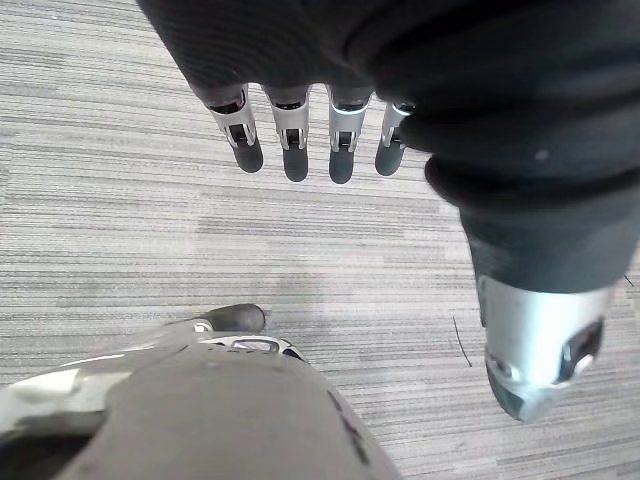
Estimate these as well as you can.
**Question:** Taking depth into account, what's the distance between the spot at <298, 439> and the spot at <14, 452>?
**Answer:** 11.8 cm

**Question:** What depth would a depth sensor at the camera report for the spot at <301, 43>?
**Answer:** 6.9 cm

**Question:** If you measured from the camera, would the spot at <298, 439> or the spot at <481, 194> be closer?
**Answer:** the spot at <481, 194>

